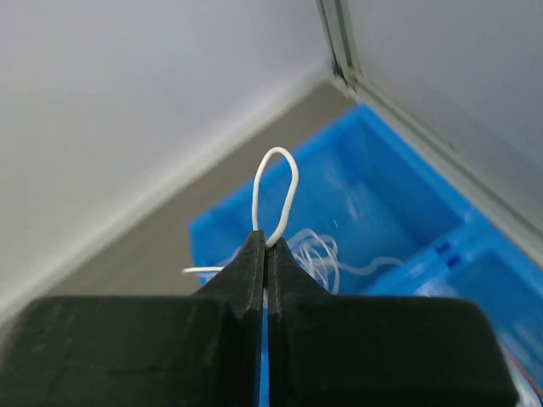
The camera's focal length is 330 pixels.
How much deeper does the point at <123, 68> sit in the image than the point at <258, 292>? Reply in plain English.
The distance from the camera to the point at <123, 68> exceeds that to the point at <258, 292> by 28.5 cm.
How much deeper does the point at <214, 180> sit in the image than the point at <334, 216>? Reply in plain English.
The distance from the camera to the point at <214, 180> exceeds that to the point at <334, 216> by 9.0 cm.
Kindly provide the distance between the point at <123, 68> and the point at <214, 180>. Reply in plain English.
The estimated distance from the point at <214, 180> to the point at <123, 68> is 18.1 cm.
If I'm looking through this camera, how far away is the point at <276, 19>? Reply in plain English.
The camera is separated from the point at <276, 19> by 41.9 cm.
